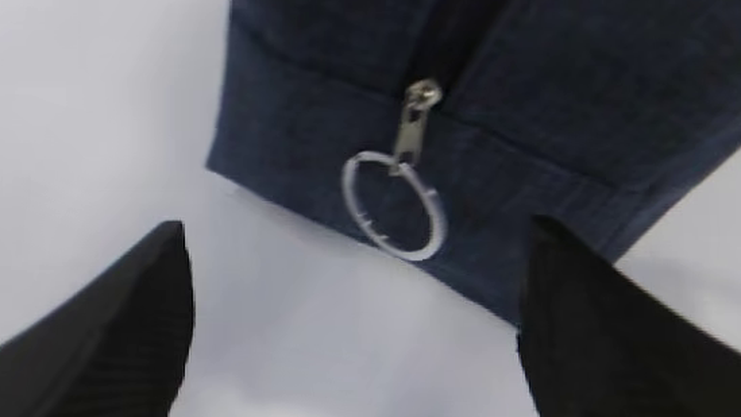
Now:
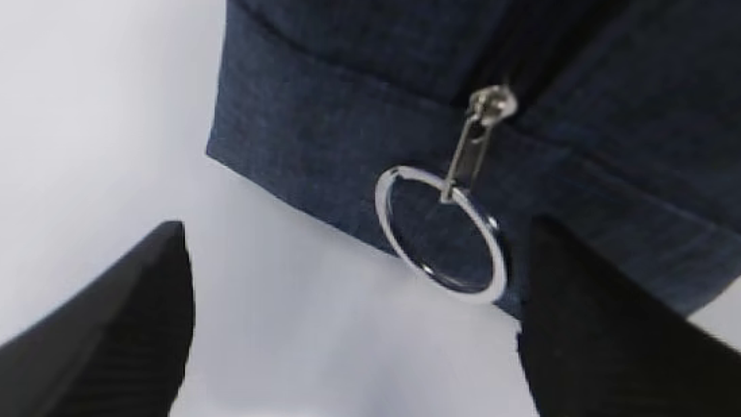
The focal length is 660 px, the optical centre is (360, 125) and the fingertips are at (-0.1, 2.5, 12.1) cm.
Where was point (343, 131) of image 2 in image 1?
[317, 126]
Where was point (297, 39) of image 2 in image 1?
[284, 51]
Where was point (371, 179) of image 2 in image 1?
[339, 166]
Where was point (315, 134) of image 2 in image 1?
[296, 131]
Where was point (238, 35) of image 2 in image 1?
[241, 54]
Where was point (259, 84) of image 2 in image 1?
[255, 92]
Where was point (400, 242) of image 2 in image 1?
[361, 216]
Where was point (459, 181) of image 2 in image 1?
[403, 158]
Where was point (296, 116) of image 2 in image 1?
[282, 117]
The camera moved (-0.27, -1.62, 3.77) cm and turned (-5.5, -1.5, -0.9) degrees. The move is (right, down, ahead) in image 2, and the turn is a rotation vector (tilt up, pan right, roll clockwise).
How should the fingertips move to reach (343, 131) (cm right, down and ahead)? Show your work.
Match in image 1: (317, 126)
Lens distortion: small
Corrected for the turn = (317, 126) rotated by (5.5, 1.5, 0.9) degrees = (335, 62)
Parallax in y = 62 - 131 = -69 px
Pixels from centre = 62 - 125 = -63 px
Depth = (focal length · move down - pixels from centre · move ahead) / parallax = (660 · (-1.62) - (-63) · 3.77) / (-69) = (-1069.2 - (-237.51)) / (-69) = -831.69 / (-69) = 12.1 cm
Right of the camera = (x - centre x) · depth / focal length = (343 - 360) · 12.1 / 660 = -0.3 cm
Down from the camera = (y - centre y) · depth / focal length = (131 - 125) · 12.1 / 660 = 0.1 cm
Offset = (right, down, depth) - fingertips = (-0.3, 0.1, 12.1) - (-0.1, 2.5, 12.1) = (-0.2, -2.4, 0.0) cm
Would closing now pinch that exact spot? no
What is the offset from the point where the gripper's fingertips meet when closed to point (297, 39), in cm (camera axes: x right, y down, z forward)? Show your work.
Match in image 1: (284, 51)
Lens distortion: small
Corrected for the turn = (284, 51) rotated by (5.5, 1.5, 0.9) degrees = (302, -15)
Parallax in y = -15 - 39 = -54 px
Pixels from centre = -15 - 125 = -140 px
Depth = (focal length · move down - pixels from centre · move ahead) / parallax = (660 · (-1.62) - (-140) · 3.77) / (-54) = (-1069.2 - (-527.8)) / (-54) = -541.4 / (-54) = 10.0 cm
Right of the camera = (x - centre x) · depth / focal length = (297 - 360) · 10.0 / 660 = -1.0 cm
Down from the camera = (y - centre y) · depth / focal length = (39 - 125) · 10.0 / 660 = -1.3 cm
Offset = (right, down, depth) - fingertips = (-1.0, -1.3, 10.0) - (-0.1, 2.5, 12.1) = (-0.9, -3.8, -2.1) cm
Would closing now pinch that exact spot? no
